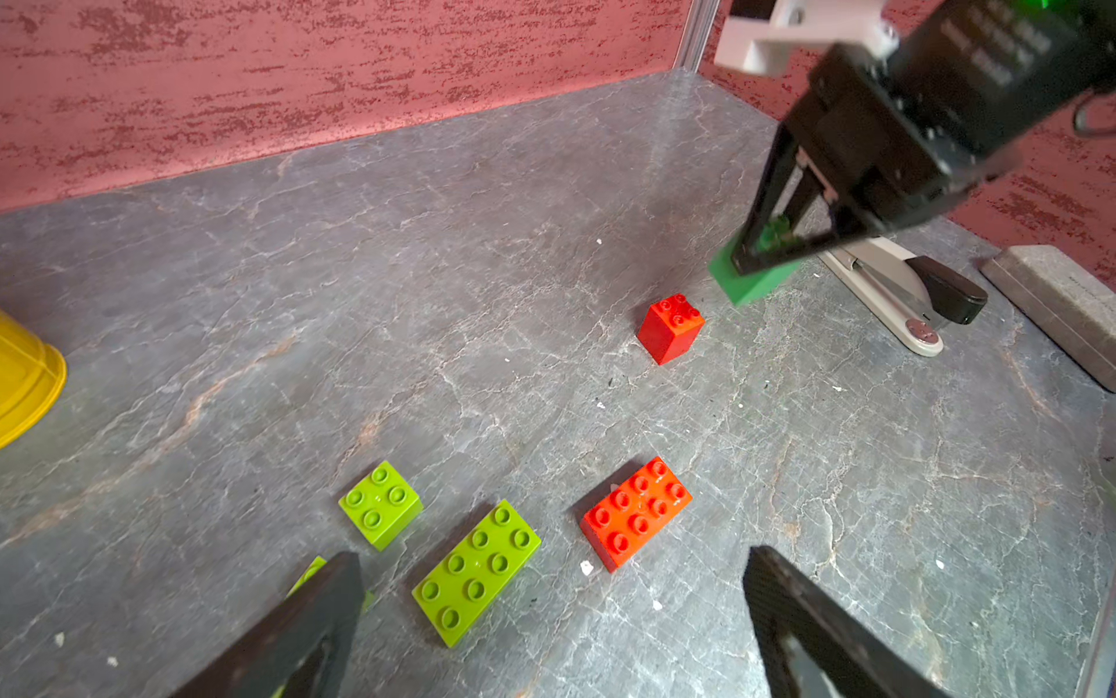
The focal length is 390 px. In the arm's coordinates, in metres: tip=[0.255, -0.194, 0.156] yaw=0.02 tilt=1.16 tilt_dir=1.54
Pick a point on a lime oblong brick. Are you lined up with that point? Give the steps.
Lime oblong brick: pixel (459, 590)
Spot straight below the gripper: (525, 634)
Gap right in the picture ≈ -0.036 m
Gap up in the picture ≈ 0.016 m
Picture right, in the arm's axes = (cos(yaw), sin(yaw)) = (cos(0.02), sin(0.02)) = (1.000, 0.020)
Picture up, in the arm's axes = (-sin(yaw), cos(yaw)) = (-0.020, 1.000)
Move = gap right · picture right + gap up · picture up = -0.036 · (1.000, 0.020) + 0.016 · (-0.020, 1.000) = (-0.036, 0.015) m
Goal = tip + move = (0.255, -0.194) + (-0.036, 0.015) = (0.219, -0.179) m
Length of the move = √((-0.036)² + 0.015²) = 0.039 m
Lined up (within 0.02 m)? 0.039 ≥ 0.02, so no
